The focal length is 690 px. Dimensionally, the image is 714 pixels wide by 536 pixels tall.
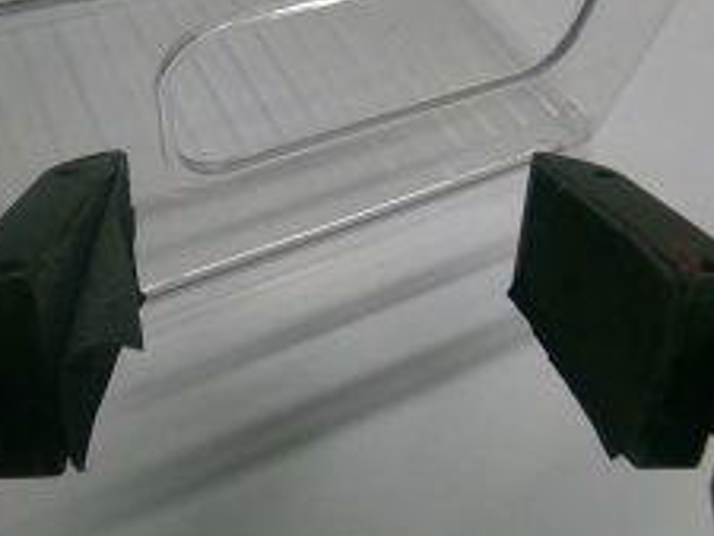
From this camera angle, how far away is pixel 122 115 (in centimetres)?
10.0

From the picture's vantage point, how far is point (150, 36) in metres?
0.092

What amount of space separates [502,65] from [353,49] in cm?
4.4

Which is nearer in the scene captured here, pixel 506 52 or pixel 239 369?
pixel 239 369

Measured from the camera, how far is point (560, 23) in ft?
0.713

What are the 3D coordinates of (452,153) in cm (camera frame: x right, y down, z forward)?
(2.4, -3.0, 18.2)

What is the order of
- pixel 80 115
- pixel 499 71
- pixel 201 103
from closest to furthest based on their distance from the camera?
1. pixel 80 115
2. pixel 201 103
3. pixel 499 71

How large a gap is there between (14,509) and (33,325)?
0.072 m

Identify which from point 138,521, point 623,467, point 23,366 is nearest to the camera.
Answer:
point 23,366

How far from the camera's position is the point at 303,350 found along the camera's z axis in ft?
0.484

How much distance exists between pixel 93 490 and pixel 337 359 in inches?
2.15

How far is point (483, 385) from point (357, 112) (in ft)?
0.263

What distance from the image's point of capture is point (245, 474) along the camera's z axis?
132mm

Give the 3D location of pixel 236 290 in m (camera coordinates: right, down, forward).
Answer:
(-0.027, 0.005, 0.152)

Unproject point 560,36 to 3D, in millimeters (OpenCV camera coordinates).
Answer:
(62, -71, 214)

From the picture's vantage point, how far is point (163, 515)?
126mm

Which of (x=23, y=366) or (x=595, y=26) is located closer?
(x=23, y=366)

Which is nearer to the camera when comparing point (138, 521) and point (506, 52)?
point (138, 521)

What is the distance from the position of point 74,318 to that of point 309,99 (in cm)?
12.0

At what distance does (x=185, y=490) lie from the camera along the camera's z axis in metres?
0.129

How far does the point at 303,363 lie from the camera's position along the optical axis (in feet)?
0.479

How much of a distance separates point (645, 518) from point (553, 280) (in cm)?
6.6

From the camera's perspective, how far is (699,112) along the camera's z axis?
0.674ft
